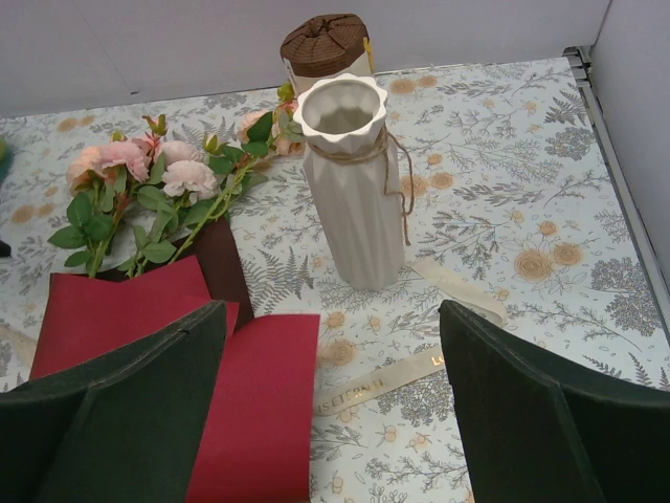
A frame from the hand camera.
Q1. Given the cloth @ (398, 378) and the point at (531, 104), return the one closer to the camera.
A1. the cloth @ (398, 378)

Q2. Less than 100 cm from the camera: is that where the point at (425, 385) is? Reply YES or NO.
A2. YES

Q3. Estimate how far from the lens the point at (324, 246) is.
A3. approx. 53 cm

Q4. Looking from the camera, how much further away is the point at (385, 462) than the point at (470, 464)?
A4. approx. 28 cm

